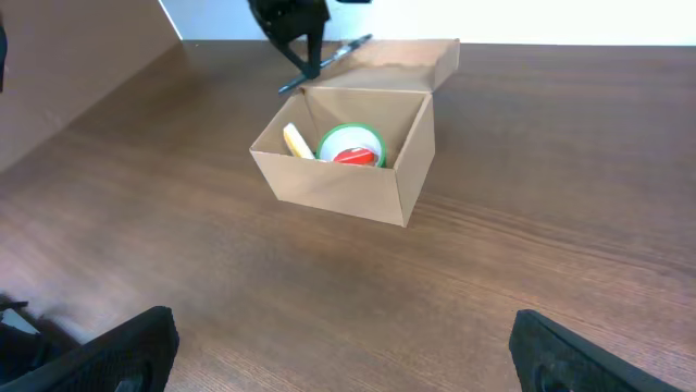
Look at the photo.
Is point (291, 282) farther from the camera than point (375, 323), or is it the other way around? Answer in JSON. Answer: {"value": "point (291, 282)"}
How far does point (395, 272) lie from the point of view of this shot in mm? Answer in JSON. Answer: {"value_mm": 393}
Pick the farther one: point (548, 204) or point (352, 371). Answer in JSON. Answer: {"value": "point (548, 204)"}
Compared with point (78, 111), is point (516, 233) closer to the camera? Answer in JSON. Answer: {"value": true}
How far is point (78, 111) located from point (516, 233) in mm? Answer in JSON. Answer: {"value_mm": 1003}
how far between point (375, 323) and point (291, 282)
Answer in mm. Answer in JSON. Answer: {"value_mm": 112}
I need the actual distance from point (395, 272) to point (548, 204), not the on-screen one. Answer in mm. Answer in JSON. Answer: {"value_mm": 194}
